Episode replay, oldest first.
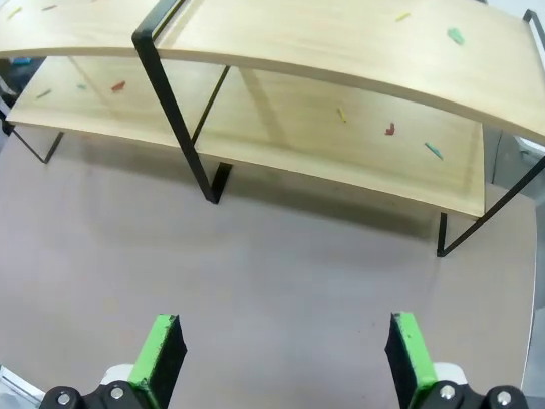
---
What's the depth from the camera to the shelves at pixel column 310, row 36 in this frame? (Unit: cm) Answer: 30.9 centimetres
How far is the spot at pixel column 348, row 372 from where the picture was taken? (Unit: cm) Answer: 49.8 centimetres
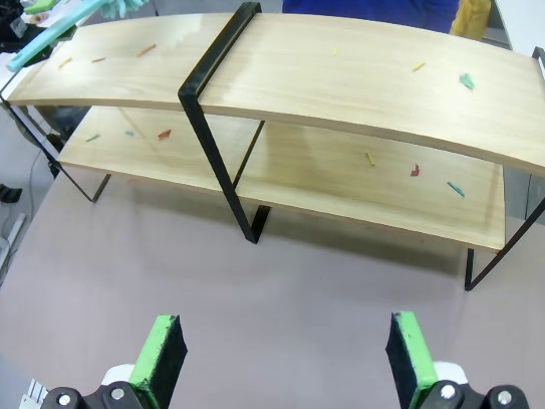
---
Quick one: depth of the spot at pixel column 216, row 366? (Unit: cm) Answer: 56.1 centimetres
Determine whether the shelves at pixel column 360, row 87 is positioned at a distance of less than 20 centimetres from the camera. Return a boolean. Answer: false
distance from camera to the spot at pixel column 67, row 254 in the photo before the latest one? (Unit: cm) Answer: 59.8 centimetres
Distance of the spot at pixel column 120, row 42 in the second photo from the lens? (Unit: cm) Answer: 49.8 centimetres
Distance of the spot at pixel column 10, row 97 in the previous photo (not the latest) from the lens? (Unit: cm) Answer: 151.2 centimetres
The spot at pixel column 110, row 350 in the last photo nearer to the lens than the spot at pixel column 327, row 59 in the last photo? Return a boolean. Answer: false
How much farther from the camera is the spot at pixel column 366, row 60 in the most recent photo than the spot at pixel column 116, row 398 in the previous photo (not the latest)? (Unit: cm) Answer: 30.3 centimetres
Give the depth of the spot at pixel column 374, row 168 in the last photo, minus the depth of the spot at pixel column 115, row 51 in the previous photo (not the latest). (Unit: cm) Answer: 18.7 centimetres
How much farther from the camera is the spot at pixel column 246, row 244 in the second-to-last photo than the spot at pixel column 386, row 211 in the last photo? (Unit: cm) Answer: 11.0 centimetres
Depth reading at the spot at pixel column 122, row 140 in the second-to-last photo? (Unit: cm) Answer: 50.4 centimetres
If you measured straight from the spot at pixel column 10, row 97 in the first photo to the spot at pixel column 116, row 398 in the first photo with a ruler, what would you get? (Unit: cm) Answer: 206.2 centimetres
